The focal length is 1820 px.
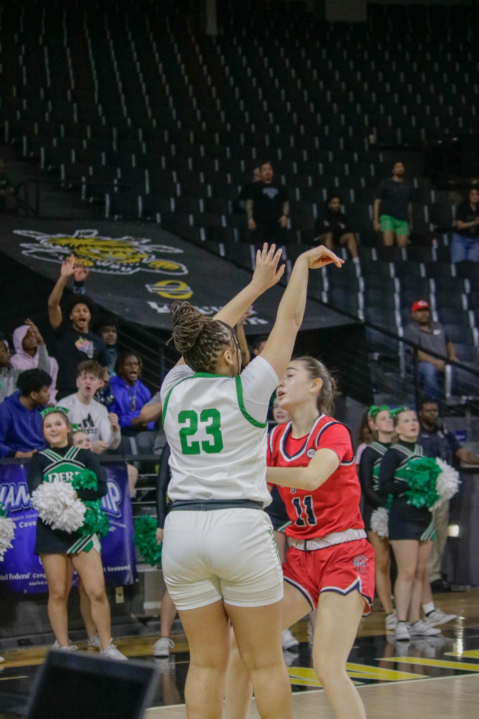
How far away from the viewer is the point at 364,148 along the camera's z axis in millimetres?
36113

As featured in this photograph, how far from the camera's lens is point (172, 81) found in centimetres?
3725

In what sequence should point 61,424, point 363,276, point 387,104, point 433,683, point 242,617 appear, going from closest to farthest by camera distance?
point 242,617, point 433,683, point 61,424, point 363,276, point 387,104

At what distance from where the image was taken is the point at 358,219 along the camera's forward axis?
100 ft

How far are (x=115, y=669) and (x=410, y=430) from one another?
37.0 feet

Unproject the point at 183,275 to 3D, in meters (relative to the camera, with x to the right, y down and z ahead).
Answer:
(-0.72, -1.08, 23.27)

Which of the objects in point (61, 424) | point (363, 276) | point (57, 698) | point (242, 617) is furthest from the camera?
point (363, 276)

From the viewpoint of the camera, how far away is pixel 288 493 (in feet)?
25.2

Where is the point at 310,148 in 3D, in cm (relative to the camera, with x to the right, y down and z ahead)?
(137, -409, 3534)

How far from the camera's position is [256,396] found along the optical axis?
19.1ft

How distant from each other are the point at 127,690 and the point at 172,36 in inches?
1472

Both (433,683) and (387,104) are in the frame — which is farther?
(387,104)

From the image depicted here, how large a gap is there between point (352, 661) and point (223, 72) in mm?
27494

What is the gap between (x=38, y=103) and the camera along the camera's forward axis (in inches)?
1299

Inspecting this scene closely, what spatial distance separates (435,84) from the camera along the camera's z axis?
40956 mm

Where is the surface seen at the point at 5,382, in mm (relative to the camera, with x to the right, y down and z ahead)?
(-2121, 205, 16472)

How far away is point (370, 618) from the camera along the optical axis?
1613 centimetres

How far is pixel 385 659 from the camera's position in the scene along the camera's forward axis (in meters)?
12.4

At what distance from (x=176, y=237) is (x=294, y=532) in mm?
18993

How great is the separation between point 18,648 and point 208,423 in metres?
7.97

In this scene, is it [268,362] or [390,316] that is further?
[390,316]

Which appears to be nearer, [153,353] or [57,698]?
[57,698]

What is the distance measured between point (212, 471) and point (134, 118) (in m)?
28.9
